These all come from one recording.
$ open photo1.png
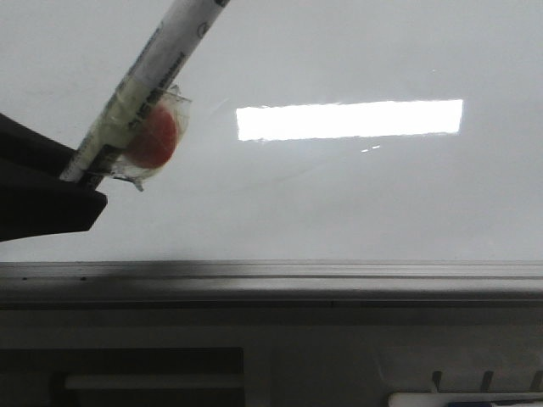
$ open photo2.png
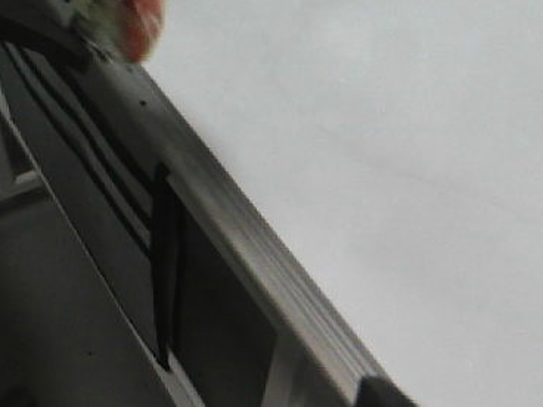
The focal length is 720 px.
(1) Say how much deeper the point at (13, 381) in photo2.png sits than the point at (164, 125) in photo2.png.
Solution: About 86 cm.
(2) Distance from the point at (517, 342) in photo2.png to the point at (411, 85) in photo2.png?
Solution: Around 10 cm, point to point.
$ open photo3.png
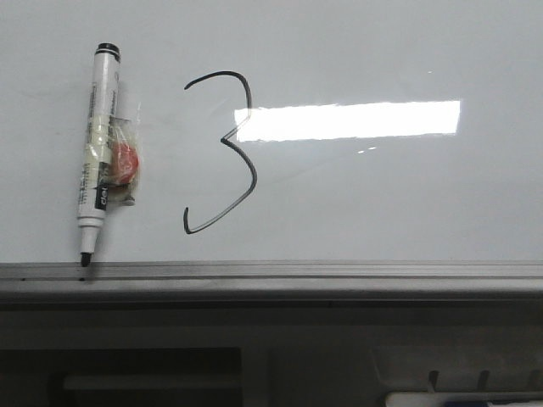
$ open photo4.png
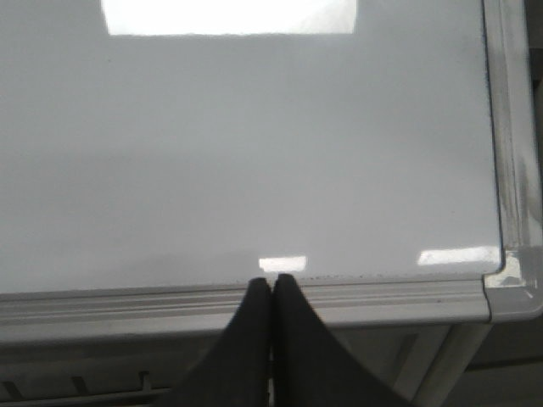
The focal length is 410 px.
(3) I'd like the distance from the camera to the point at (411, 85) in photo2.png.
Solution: Approximately 28 cm.
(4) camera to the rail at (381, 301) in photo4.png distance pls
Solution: I'd say 18 cm.
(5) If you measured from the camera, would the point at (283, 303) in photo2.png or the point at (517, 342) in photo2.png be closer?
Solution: The point at (517, 342) in photo2.png is closer to the camera.
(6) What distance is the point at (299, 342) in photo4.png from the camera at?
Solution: Roughly 8 cm from the viewpoint.
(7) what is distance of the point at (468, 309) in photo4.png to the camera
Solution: 19 cm or so.
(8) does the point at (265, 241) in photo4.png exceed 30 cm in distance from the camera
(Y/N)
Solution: N.
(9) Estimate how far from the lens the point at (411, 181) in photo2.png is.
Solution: 27 cm.
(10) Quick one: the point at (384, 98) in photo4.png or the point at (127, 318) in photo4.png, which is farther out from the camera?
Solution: Looks like the point at (384, 98) in photo4.png.
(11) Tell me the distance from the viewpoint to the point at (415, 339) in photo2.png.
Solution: Approximately 26 cm.
